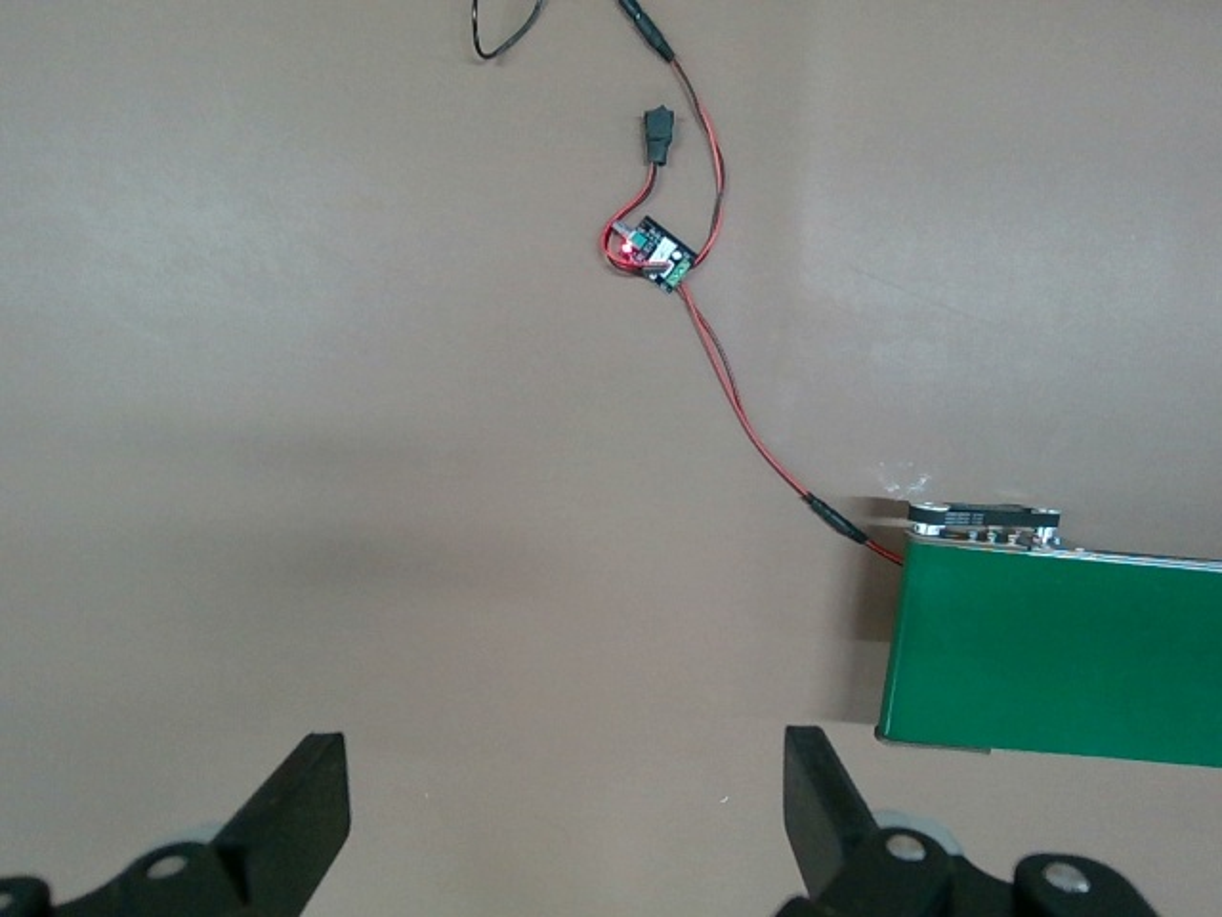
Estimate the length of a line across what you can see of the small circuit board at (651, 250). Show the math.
True size ≈ 5.6 cm
Edge pixels: (624, 229), (684, 276)
Size in pixels = √((684 - 624)² + (276 - 229)²) = 76 px
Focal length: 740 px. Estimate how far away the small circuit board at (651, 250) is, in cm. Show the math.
Depth = focal length · true size / size in pixels = 740 · 5.6 / 76 = 54.5 cm
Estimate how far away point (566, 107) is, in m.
0.54
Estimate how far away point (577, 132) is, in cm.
54.3
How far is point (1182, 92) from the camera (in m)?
0.53
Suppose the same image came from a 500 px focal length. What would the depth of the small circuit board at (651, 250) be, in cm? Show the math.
Depth = focal length · true size / size in pixels = 500 · 5.6 / 76 = 36.8 cm
